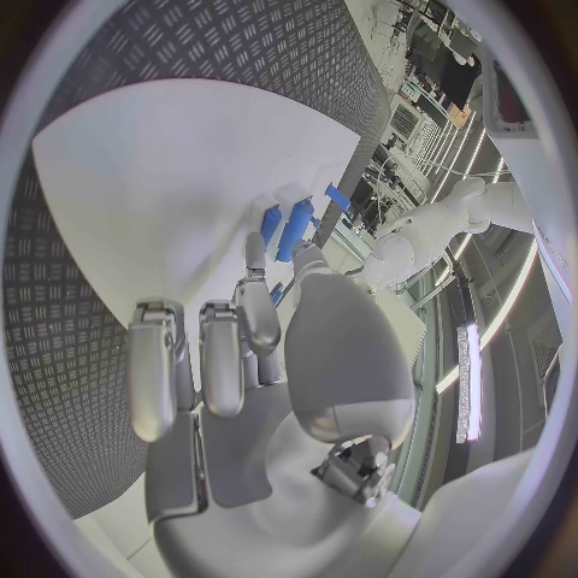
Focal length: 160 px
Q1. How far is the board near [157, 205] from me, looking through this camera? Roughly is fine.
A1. 6 cm

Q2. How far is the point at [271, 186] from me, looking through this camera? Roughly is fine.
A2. 13 cm

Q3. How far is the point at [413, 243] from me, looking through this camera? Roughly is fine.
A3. 29 cm

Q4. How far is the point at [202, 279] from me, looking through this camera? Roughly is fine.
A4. 12 cm

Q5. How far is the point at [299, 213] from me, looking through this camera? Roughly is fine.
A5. 15 cm

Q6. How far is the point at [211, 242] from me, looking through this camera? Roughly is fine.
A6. 11 cm

